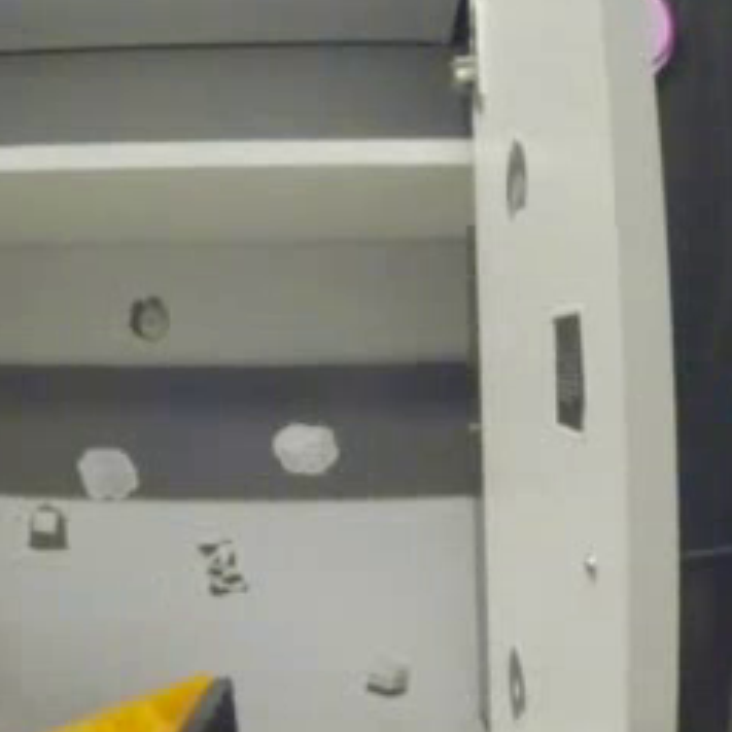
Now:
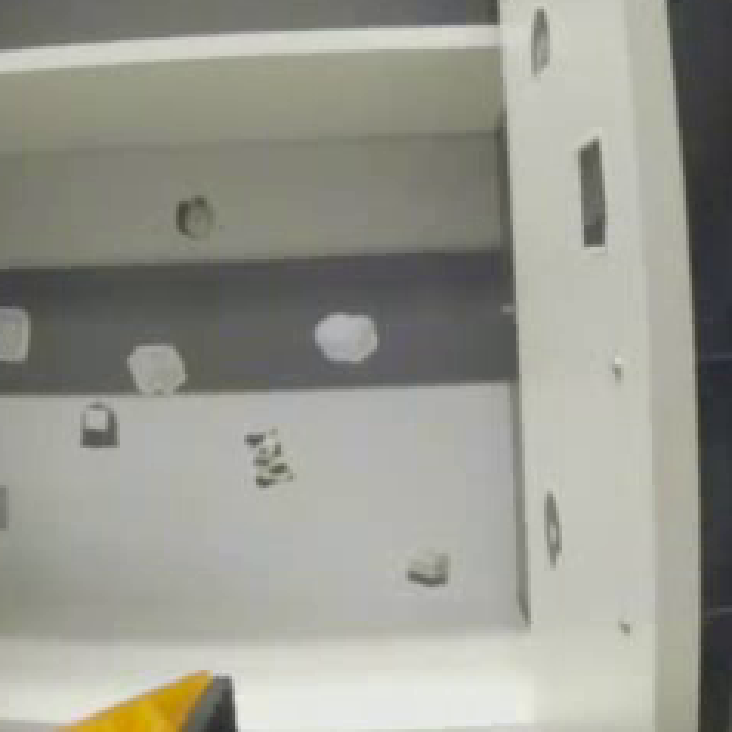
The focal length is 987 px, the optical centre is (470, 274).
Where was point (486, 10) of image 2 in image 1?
[458, 119]
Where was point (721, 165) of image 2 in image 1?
[700, 266]
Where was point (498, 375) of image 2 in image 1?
[462, 489]
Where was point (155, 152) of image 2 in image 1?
[110, 249]
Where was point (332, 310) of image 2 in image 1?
[290, 419]
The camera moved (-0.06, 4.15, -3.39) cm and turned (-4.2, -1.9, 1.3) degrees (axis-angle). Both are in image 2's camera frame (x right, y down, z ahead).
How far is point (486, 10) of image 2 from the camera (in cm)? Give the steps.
Same point in image 1: (458, 119)
Lens distortion: too large to triangulate
Estimated depth ≈ 84.4 cm
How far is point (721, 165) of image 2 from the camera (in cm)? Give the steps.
Same point in image 1: (700, 266)
Lens distortion: too large to triangulate
Estimated depth ≈ 95.0 cm
